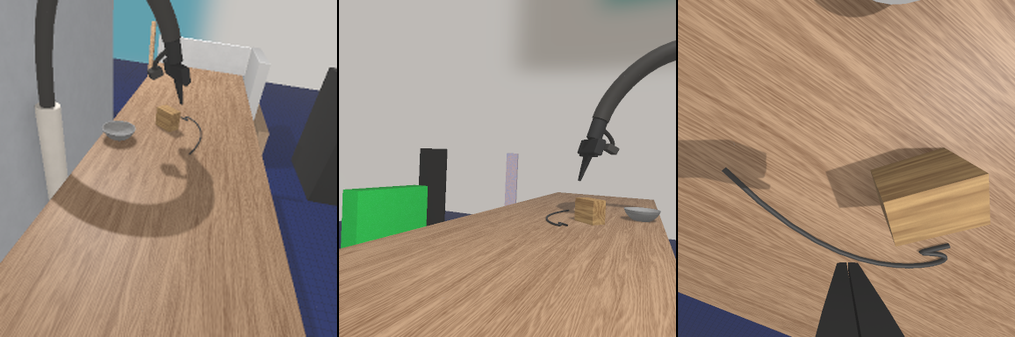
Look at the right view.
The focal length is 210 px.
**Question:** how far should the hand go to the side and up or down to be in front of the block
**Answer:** Right 68mm, up 35mm.

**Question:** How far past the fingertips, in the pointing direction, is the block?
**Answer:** 38mm.

